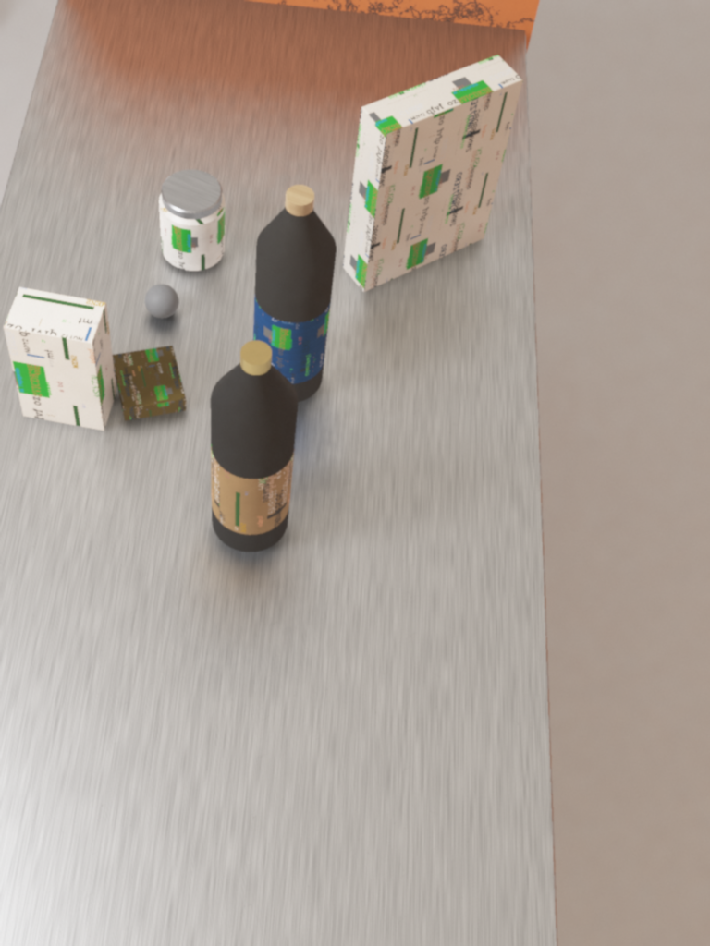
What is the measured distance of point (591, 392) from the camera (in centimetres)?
254.0

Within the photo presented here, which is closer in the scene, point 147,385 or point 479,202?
point 147,385

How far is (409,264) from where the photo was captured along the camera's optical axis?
1700mm

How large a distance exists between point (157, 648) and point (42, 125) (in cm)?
82.5

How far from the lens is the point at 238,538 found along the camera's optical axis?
1439 mm

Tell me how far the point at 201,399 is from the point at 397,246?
1.067ft

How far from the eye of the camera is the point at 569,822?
6.764 ft

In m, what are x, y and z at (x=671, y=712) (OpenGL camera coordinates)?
(0.537, -0.407, -2.181)

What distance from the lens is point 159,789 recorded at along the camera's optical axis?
1.306m

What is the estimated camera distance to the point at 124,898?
1.245 metres

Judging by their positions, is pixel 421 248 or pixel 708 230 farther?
pixel 708 230

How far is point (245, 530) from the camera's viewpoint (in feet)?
4.667

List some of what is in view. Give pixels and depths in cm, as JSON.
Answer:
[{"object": "box", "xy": [149, 382], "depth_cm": 154.7}, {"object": "jar", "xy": [192, 220], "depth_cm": 160.3}]

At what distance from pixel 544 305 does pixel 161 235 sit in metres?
1.179

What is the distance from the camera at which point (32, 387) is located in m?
1.483

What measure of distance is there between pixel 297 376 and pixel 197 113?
528 mm

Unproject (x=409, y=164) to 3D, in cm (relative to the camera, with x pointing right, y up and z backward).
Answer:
(6.4, 36.7, -152.9)

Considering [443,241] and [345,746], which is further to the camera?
[443,241]
